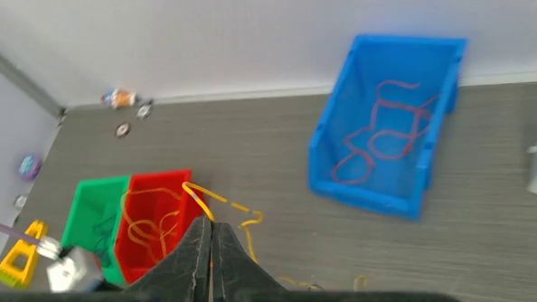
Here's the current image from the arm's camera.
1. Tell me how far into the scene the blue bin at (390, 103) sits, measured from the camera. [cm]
62.7 cm
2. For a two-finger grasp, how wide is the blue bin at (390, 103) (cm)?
15.2 cm
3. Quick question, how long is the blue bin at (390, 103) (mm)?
251 mm
